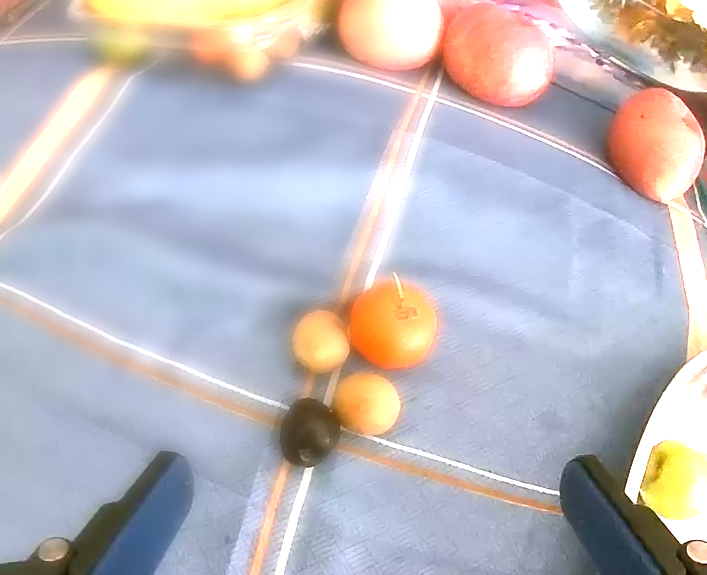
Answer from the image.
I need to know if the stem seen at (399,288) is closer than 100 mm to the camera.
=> No
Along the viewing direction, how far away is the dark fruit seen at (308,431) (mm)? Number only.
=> 159
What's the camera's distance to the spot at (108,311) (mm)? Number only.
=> 186
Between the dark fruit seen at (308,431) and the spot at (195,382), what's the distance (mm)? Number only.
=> 56
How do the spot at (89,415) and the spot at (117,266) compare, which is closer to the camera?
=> spot at (89,415)
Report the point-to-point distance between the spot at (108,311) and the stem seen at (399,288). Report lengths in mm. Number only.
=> 135
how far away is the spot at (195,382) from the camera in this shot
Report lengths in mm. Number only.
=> 178
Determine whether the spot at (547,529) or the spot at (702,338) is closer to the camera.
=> spot at (547,529)
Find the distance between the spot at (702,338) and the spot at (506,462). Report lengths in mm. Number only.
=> 158
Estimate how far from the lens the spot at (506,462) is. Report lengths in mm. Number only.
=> 177
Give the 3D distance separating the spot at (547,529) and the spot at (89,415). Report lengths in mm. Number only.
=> 212
